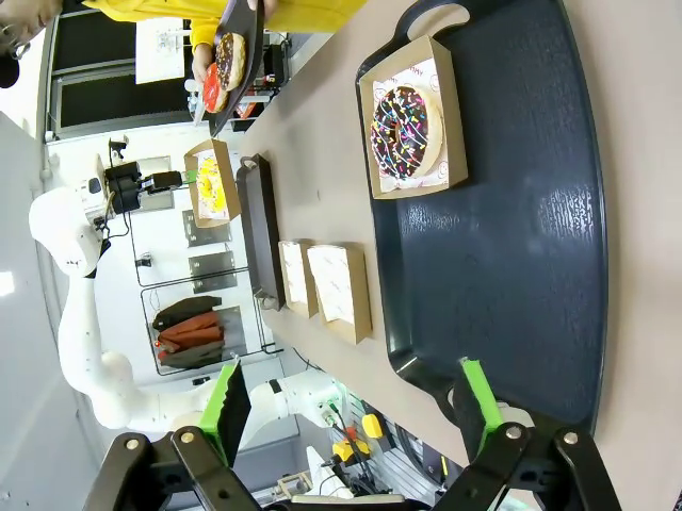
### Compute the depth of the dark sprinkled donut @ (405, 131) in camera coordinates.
0.343 meters.

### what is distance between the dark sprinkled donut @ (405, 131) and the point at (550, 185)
0.143 meters.

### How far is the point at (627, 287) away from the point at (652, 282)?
0.021 meters.

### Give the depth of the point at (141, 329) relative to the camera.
3.948 meters.

